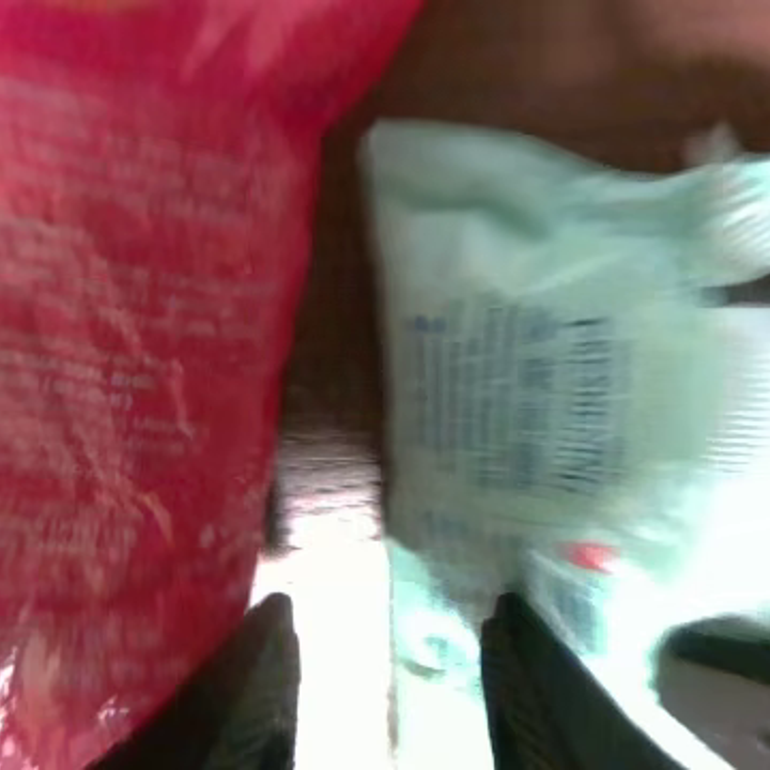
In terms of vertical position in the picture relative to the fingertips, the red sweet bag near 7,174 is further up.
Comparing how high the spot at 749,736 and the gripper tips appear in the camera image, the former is lower.
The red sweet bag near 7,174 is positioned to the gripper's left.
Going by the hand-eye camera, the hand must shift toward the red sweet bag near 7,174 up.
